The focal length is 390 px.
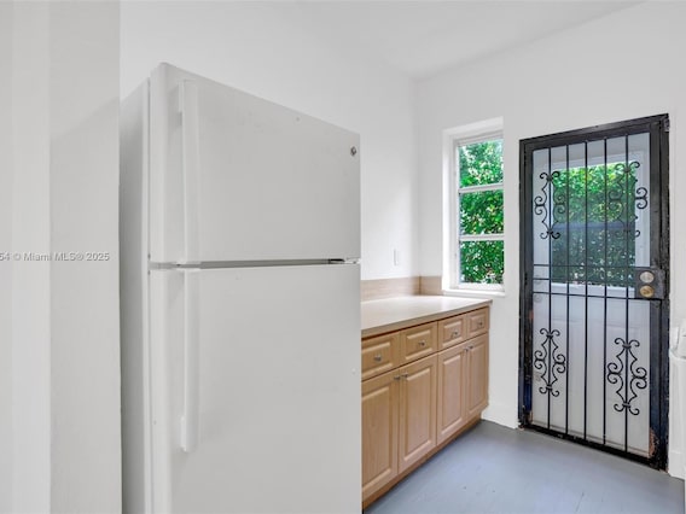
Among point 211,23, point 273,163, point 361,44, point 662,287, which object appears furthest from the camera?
point 361,44

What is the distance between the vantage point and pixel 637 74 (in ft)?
7.77

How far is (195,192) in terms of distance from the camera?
37.2 inches

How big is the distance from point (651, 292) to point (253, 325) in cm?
239

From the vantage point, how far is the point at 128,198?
3.52 feet

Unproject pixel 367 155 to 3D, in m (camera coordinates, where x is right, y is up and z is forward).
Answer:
(0.18, 0.74, 2.85)

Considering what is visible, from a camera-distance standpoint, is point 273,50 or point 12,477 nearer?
point 12,477

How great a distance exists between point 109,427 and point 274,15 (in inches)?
86.3

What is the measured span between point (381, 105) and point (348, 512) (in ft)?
8.62

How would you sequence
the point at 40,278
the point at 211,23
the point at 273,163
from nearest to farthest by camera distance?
1. the point at 40,278
2. the point at 273,163
3. the point at 211,23

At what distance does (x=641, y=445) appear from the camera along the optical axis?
238cm

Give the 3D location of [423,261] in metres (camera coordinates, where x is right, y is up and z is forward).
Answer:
(0.68, -0.04, 3.34)

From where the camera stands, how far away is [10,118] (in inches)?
38.3

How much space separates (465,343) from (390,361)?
89 cm

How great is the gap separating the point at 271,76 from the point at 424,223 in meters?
1.72

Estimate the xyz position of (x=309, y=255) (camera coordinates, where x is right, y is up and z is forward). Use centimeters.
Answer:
(-10, 1, 124)

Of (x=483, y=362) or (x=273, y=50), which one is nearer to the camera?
(x=273, y=50)

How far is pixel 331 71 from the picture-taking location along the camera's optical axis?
8.52ft

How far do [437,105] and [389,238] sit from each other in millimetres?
1199

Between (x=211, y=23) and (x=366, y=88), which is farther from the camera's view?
(x=366, y=88)

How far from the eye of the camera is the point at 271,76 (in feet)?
7.25

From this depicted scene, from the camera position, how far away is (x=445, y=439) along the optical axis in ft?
7.87

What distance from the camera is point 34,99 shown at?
0.92 m
